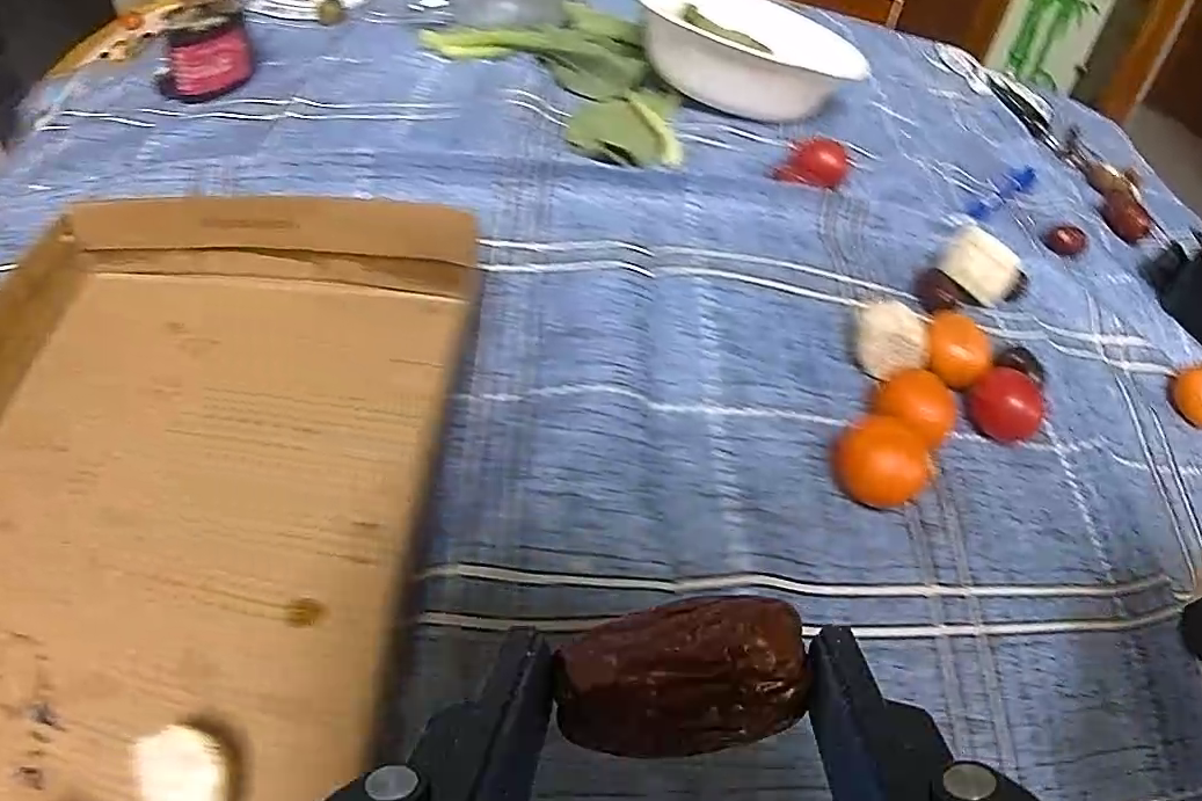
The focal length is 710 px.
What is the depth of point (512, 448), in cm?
22.8
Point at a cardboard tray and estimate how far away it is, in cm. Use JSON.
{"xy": [140, 421], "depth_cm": 20.1}
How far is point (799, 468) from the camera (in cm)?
24.8
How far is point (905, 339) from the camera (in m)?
0.270
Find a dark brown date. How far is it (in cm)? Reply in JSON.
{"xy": [682, 693], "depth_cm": 10.5}
